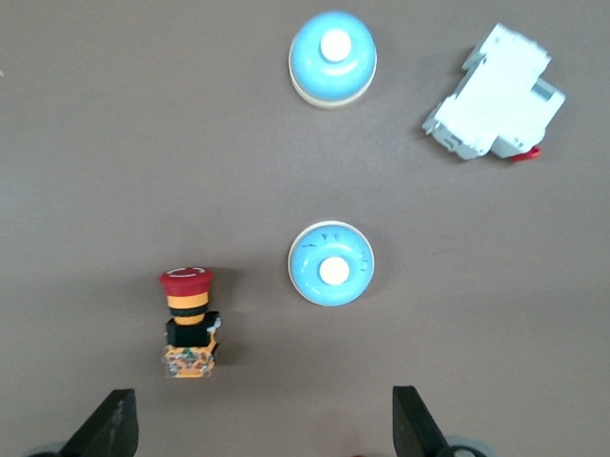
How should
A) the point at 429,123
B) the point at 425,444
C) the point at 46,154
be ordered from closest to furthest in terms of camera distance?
the point at 425,444 → the point at 429,123 → the point at 46,154

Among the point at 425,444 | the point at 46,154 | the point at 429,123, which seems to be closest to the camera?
the point at 425,444

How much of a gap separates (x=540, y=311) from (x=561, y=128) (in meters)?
0.138

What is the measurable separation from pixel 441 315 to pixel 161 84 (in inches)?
10.92

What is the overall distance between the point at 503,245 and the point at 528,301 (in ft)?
0.154

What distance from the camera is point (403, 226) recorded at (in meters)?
0.333

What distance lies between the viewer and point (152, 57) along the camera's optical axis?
32.8 centimetres

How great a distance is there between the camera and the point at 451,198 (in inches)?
13.06

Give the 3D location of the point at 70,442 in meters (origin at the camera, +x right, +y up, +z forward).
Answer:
(-0.063, -0.057, 0.113)

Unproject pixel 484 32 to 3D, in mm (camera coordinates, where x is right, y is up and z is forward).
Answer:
(132, 145, 326)

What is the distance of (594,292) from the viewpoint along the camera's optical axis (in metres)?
0.334

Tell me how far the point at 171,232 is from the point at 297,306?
113 millimetres

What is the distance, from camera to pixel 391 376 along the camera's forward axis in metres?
0.339

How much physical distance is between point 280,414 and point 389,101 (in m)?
0.256

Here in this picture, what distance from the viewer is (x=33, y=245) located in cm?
33.5

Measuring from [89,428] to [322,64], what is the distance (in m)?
0.251

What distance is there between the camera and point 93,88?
12.95 inches

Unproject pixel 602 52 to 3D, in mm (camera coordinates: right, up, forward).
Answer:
(218, 129, 325)

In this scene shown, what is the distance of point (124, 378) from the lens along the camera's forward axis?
340 millimetres

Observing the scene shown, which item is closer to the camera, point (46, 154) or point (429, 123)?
point (429, 123)

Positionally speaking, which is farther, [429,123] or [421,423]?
[429,123]

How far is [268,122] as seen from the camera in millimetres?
330

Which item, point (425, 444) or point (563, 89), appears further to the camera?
point (563, 89)
